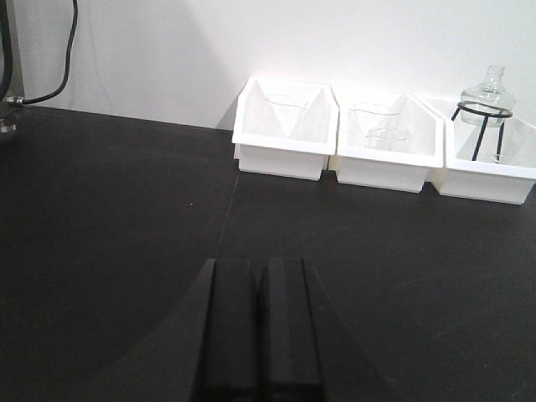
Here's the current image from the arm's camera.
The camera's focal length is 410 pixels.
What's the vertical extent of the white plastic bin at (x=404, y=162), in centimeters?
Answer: It's 10.5 centimeters tall.
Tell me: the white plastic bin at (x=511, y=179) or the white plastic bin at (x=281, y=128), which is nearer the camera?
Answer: That's the white plastic bin at (x=511, y=179).
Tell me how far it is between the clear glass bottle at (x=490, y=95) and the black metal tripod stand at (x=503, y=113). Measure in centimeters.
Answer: roughly 3.3 centimeters
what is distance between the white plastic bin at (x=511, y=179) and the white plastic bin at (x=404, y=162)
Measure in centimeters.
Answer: Approximately 16.7 centimeters.
